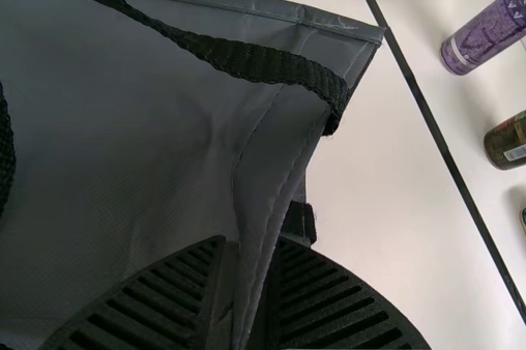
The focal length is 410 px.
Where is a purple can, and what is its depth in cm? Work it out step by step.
Location: (514, 15)
Edge pixels: (494, 2), (519, 39)
Span in the image = √((519 − 494)² + (39 − 2)²) = 45 px
Real span ≈ 5.4 cm
Distance from the camera = focal length × real span ÷ span in the image = 410 × 5.4 ÷ 45 = 49.2 cm
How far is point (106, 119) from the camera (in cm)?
24.8
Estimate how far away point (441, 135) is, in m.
0.515
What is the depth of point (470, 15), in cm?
61.5
